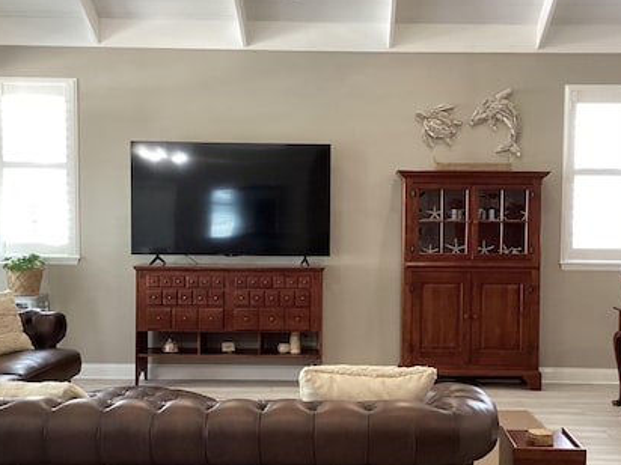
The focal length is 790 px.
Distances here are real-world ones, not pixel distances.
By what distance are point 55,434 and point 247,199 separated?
13.9 feet

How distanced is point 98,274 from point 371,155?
269 cm

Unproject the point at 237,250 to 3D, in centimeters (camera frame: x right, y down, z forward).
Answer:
(-64, 16, 703)

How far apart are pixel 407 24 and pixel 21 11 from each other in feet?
11.1

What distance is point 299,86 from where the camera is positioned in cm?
721

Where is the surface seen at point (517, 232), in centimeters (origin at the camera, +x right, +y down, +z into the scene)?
(183, 0, 693)

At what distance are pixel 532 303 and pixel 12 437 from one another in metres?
4.88

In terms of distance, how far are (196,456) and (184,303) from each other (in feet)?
13.2

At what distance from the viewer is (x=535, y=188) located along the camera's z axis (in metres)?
6.75

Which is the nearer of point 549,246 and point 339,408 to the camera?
point 339,408

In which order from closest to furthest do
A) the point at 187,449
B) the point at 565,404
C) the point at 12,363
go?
the point at 187,449 < the point at 12,363 < the point at 565,404

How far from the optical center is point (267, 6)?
6.97 metres

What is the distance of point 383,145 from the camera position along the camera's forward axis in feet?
23.6

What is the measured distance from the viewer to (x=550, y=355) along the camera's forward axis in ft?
23.5

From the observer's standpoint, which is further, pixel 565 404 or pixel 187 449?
pixel 565 404

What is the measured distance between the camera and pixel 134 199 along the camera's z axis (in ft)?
23.0

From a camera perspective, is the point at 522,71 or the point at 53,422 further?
the point at 522,71

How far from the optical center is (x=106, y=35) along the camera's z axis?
723 cm

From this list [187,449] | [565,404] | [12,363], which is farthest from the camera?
[565,404]

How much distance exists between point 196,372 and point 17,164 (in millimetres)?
2481

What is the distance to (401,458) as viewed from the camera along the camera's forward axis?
113 inches

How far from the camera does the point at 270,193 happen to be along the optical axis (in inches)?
276

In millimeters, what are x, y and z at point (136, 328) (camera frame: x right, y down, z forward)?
(-1491, 830, 6882)
